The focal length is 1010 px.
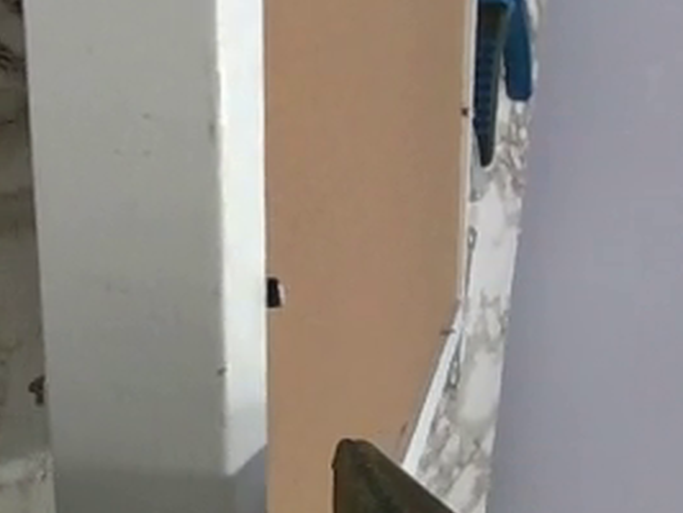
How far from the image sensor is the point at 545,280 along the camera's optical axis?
33.14 inches

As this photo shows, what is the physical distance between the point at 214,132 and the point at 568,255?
74.7cm

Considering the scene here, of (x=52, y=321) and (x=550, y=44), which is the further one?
(x=550, y=44)

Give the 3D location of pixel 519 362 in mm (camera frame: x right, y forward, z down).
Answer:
(144, 855, 89)

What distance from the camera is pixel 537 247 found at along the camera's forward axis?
842mm

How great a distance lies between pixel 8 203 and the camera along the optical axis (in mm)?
266

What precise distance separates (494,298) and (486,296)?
1.11 inches

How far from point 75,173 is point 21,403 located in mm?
182

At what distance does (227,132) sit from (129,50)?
0.046 ft

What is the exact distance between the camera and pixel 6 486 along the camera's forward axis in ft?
0.904

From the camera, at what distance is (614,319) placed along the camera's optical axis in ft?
2.715

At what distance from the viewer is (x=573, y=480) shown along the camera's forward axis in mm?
852

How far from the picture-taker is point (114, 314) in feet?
0.387

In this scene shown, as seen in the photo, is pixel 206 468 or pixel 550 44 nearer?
pixel 206 468

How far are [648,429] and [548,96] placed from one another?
27.4 cm

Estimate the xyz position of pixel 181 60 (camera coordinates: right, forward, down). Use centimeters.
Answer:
(-1.8, 11.1, -2.2)

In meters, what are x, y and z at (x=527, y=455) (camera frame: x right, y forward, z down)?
(0.153, 0.863, 0.168)

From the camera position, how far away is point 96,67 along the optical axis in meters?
0.112

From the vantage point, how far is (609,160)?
820 mm

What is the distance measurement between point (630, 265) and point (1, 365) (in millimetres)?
635
